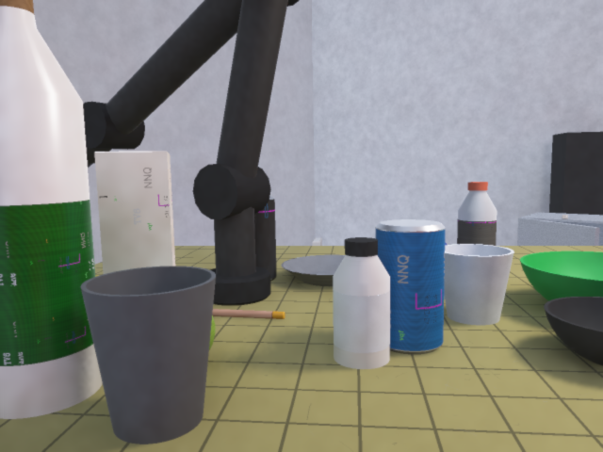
closest to cam between the cup near 476,282 and the bottle near 361,307?

bottle

Is the spot at pixel 563,258 nearer than 160 cm to the camera or not?

yep

Which of the can near 414,282 and the spot at pixel 12,247 is the camera farther from?

can near 414,282

Pick the nearer of the spot at pixel 71,215 and the spot at pixel 146,236.

spot at pixel 71,215

Need to know if the spot at pixel 27,23 is further from the camera than the spot at pixel 317,248.

nope

